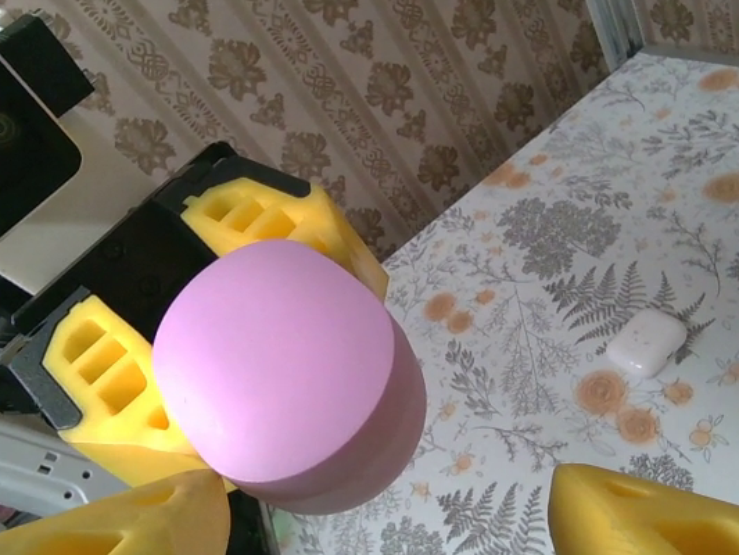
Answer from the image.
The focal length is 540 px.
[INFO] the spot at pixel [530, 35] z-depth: 74.1 centimetres.
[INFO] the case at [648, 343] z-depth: 41.7 centimetres.
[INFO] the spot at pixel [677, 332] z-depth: 41.4 centimetres.
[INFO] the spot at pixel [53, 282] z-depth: 15.4 centimetres.
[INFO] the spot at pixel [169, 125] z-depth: 64.1 centimetres.
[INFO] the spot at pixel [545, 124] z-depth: 81.3 centimetres.
